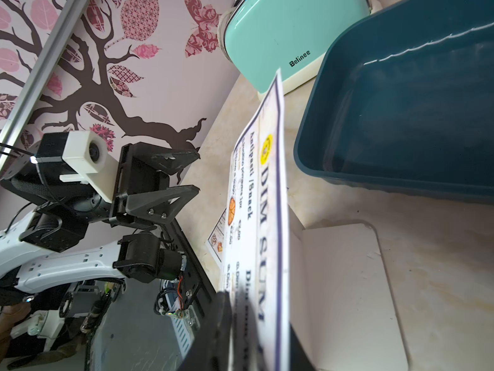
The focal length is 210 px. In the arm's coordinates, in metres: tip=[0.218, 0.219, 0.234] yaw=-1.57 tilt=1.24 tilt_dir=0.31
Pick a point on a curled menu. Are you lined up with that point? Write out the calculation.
Curled menu: at (255, 279)
Spot straight below the gripper: (246, 302)
Gap right in the picture ≈ 0.020 m
Gap up in the picture ≈ 0.002 m
Picture right, in the arm's axes = (cos(yaw), sin(yaw)) = (cos(-1.57), sin(-1.57)) = (0.001, -1.000)
Picture up, in the arm's axes = (-sin(yaw), cos(yaw)) = (1.000, 0.001)
Move = gap right × picture right + gap up × picture up = 0.020 × (0.001, -1.000) + 0.002 × (1.000, 0.001) = (0.002, -0.020) m
Target = tip + move = (0.218, 0.219) + (0.002, -0.020) = (0.220, 0.199) m
Length of the move = √(0.002² + (-0.020)²) = 0.02010 m
Lined up (within 0.02 m)? 0.02010 ≥ 0.02, so no
